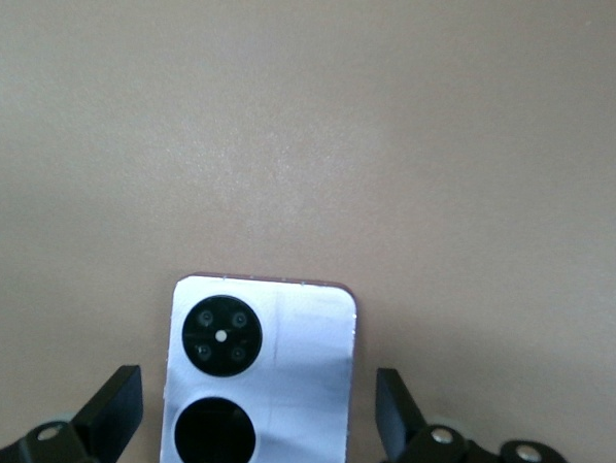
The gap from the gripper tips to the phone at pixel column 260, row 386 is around 0.2 in.
